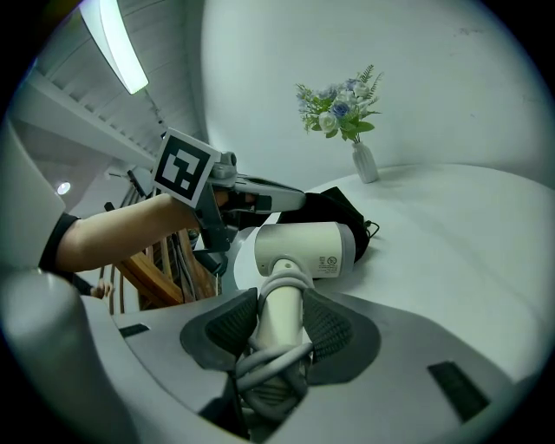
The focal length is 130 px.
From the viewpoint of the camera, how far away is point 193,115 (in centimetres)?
186.1

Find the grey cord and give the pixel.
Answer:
(270,368)

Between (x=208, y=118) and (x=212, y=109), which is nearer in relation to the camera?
(x=212, y=109)

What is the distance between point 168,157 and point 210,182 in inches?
2.10

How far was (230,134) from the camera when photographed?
1.382 meters

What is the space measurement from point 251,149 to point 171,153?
1.319 metres

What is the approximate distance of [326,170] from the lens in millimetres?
646

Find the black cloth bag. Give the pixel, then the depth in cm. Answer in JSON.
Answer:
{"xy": [340, 209], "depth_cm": 18.1}

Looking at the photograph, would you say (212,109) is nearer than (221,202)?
No

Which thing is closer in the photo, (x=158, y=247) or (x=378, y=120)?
(x=378, y=120)

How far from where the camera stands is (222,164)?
0.154 meters

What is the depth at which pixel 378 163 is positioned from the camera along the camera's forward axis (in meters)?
0.394

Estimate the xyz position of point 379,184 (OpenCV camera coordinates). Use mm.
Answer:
(298, -114, 326)

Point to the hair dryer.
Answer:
(303, 249)

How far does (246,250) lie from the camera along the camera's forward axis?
0.479 m

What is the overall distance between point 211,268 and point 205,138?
2.960 metres

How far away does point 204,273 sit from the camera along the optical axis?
162.6 cm

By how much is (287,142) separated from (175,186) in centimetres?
78.9

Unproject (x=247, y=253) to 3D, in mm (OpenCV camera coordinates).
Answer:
(-112, 110, 452)

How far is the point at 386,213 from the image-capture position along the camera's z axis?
234mm
